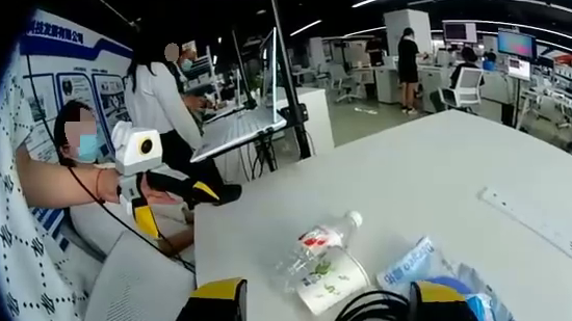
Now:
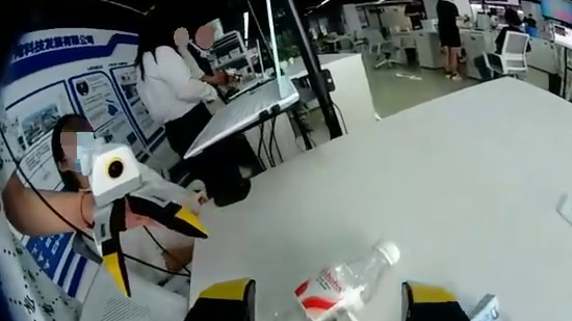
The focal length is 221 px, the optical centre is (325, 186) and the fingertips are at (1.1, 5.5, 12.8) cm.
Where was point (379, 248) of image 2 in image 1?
[349, 215]
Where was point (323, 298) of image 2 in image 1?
[318, 239]
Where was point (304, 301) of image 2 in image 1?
[305, 242]
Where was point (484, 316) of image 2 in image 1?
[420, 249]
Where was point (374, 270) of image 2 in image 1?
[347, 227]
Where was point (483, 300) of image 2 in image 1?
[419, 240]
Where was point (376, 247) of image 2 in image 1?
[347, 215]
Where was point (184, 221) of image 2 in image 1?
[202, 190]
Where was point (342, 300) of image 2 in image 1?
[329, 241]
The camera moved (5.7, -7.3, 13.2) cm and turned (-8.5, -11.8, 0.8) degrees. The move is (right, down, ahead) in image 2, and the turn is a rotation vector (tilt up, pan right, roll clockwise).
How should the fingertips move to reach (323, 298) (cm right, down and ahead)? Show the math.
Same point in image 1: (318, 239)
Lens distortion: too large to triangulate
Estimated depth ~ 18.1 cm
Right of the camera ~ -0.2 cm
Down from the camera ~ 10.1 cm
Offset = (right, down, depth) - fingertips = (-0.2, 10.1, 18.1) - (1.1, 5.5, 12.8) = (-1.3, 4.6, 5.3) cm
Between the fingers? no
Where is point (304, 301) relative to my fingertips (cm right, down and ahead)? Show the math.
Same point in image 1: (305, 242)
Lens distortion: too large to triangulate
Estimated depth ~ 18.2 cm
Right of the camera ~ -2.0 cm
Down from the camera ~ 10.6 cm
Offset = (right, down, depth) - fingertips = (-2.0, 10.6, 18.2) - (1.1, 5.5, 12.8) = (-3.1, 5.1, 5.4) cm
Between the fingers? no
